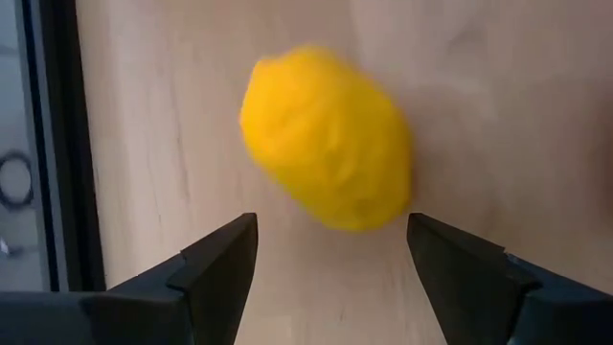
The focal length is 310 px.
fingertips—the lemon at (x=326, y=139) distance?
3.7 centimeters
